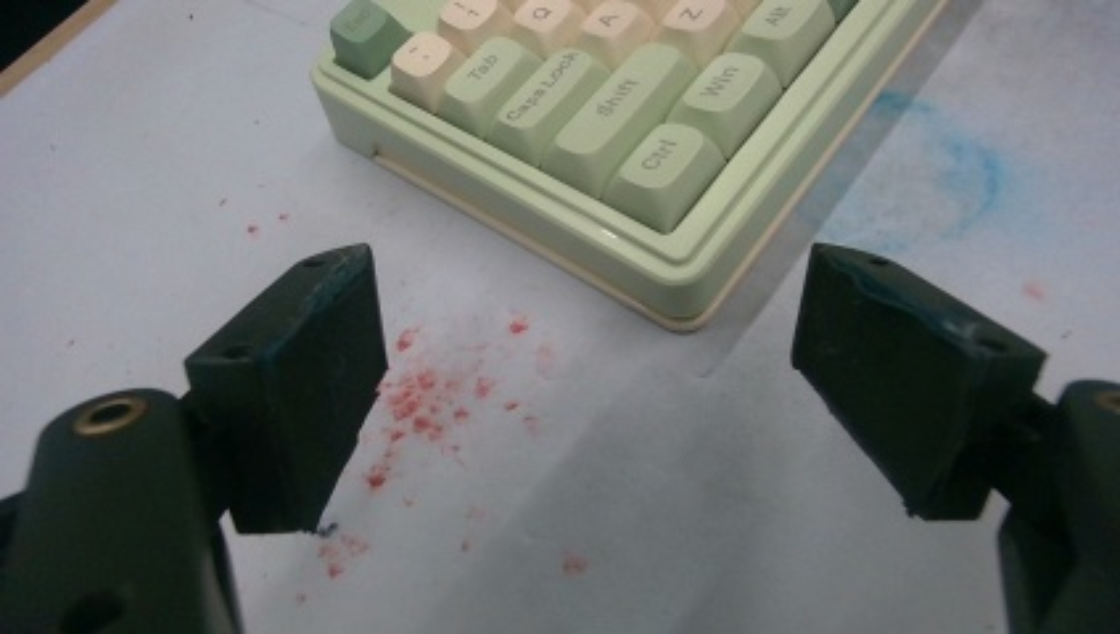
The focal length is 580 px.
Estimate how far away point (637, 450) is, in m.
0.124
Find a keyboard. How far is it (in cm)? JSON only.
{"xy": [627, 128], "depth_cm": 12.8}
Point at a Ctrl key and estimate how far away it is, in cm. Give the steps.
Pixel: (674, 165)
Edge pixels: (632, 216), (700, 132)
Size in pixels = √((700 − 632)² + (216 − 132)²) = 108 px
True size ≈ 2.3 cm
Depth = focal length × true size / size in pixels = 580 × 2.3 / 108 = 12.4 cm
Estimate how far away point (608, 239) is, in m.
0.125
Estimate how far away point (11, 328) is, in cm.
20.4
